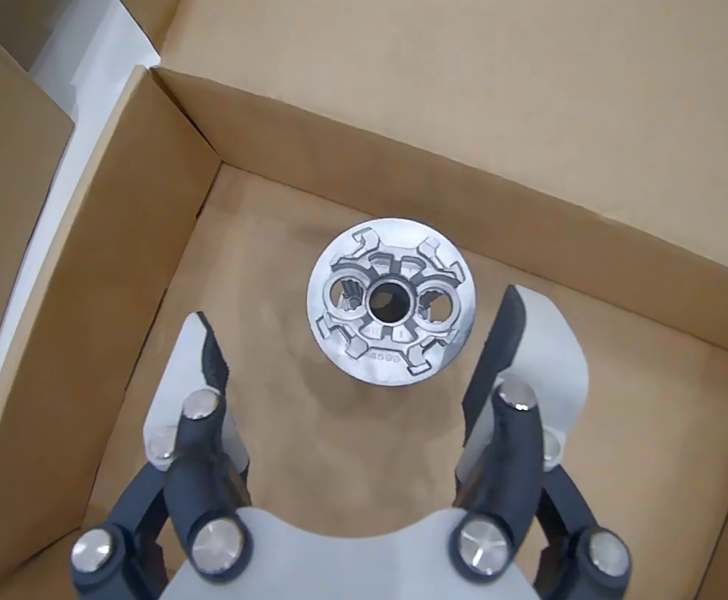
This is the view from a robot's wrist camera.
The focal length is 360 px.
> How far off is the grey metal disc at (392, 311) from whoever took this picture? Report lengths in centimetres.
About 12.4 cm.
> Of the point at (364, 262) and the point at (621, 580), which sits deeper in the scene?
The point at (364, 262).
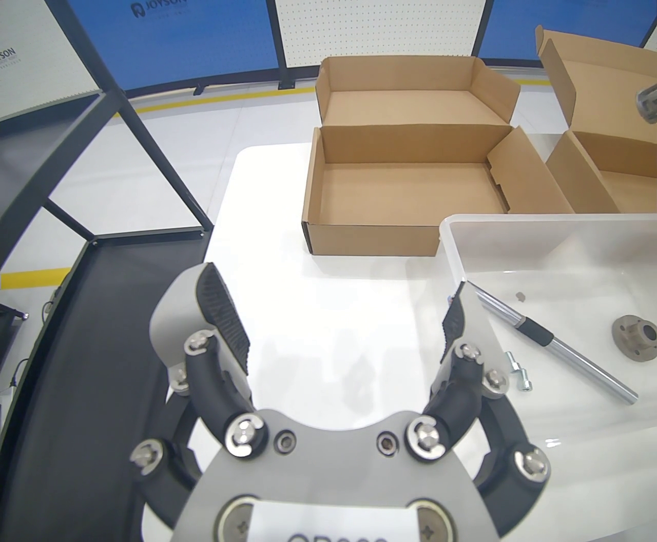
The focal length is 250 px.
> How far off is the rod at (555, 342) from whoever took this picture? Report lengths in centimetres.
About 25.8 cm.
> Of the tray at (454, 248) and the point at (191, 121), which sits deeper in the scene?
The point at (191, 121).
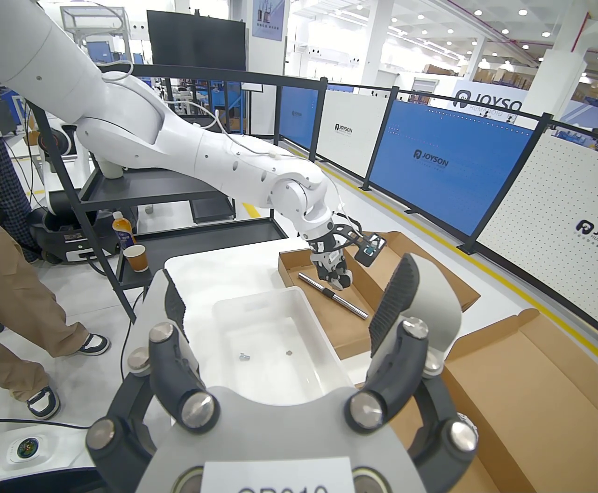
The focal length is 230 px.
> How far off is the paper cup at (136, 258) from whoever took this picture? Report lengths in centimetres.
About 77.1 cm.
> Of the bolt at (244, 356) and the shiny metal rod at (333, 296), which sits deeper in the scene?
The shiny metal rod.
